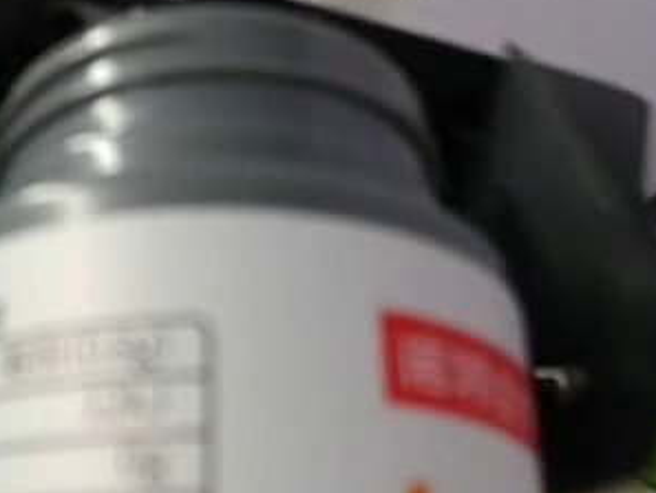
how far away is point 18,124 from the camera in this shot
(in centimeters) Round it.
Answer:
8 centimeters or so.
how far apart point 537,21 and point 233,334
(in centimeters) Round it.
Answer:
I get 77 centimeters.
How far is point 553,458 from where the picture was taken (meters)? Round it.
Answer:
That's 0.13 meters.
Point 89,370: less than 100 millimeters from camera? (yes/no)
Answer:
Yes.
